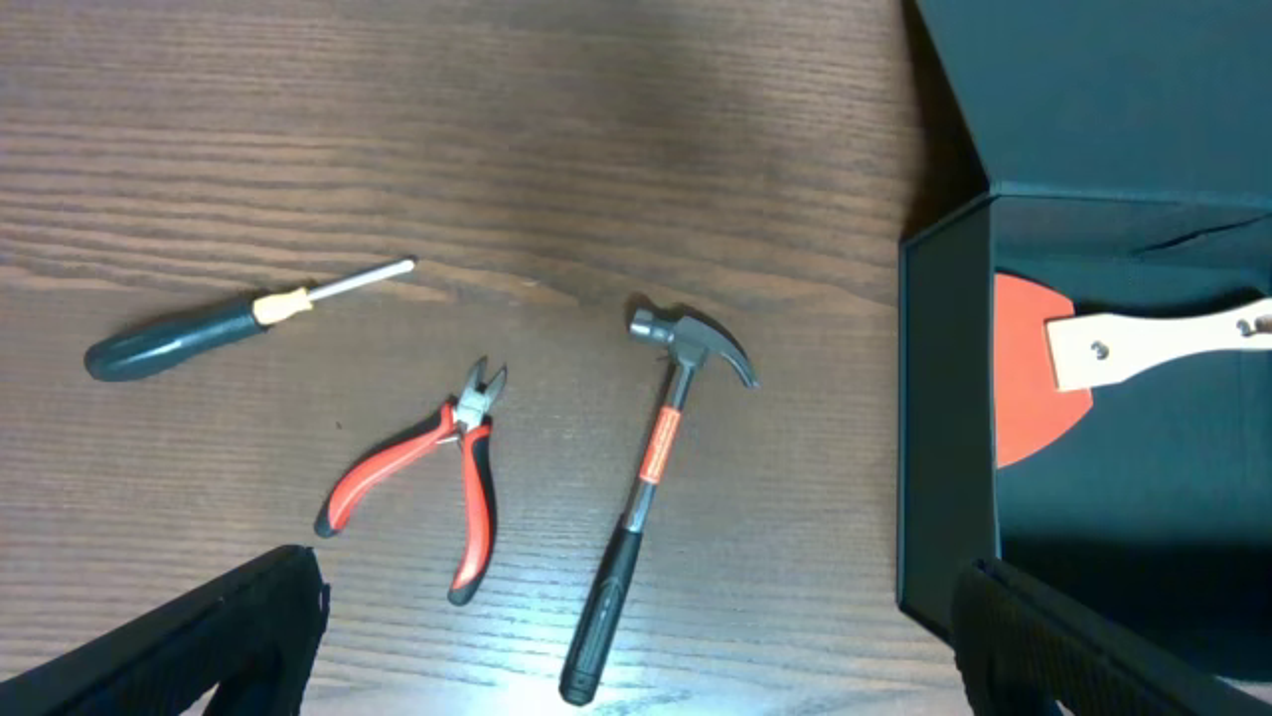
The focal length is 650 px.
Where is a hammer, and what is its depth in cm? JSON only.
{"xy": [690, 339], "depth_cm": 30.8}
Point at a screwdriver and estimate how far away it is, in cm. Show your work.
Pixel: (144, 351)
Edge pixels: (87, 370), (413, 262)
Size in the image = √((413 − 87)² + (370 − 262)²) = 343 px
Real size ≈ 14.9 cm
Depth = focal length × real size / size in the image = 650 × 14.9 / 343 = 28.2 cm
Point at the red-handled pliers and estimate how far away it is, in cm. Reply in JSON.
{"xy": [458, 420], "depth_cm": 30.1}
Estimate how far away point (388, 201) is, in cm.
31.8
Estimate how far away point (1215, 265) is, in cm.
32.6
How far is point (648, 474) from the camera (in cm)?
30.2
